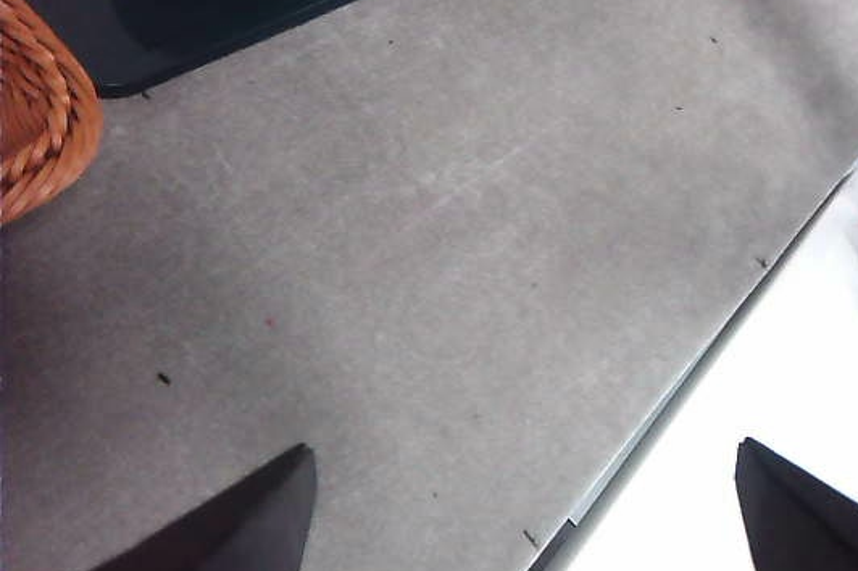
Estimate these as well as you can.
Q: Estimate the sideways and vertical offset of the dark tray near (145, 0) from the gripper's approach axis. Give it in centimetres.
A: 16.6 to the left; 7.5 up
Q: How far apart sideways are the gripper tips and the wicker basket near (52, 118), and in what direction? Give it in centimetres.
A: 14.9 to the left
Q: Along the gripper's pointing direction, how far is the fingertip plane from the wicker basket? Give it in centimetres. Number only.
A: 12.7
